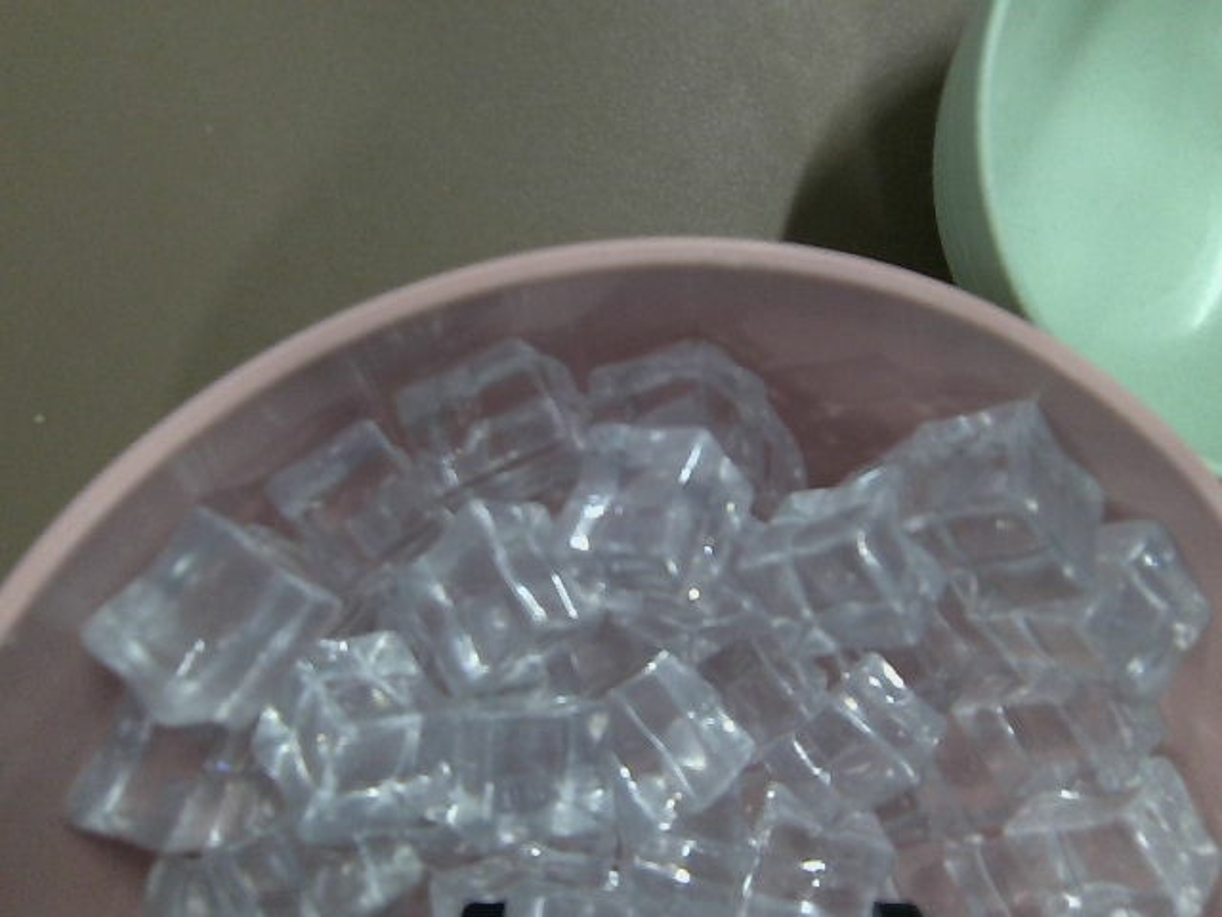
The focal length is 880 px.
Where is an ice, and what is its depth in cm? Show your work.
Location: (201, 635)
Endpoints: (151, 566), (274, 685)
Span in the image = √((274 - 151)² + (685 - 566)²) = 171 px
True span ≈ 2.4 cm
Depth = focal length × true span / span in the image = 880 × 2.4 / 171 = 12.4 cm
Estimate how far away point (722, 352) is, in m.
0.134
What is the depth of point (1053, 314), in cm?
21.3
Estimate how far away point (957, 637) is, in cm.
12.5
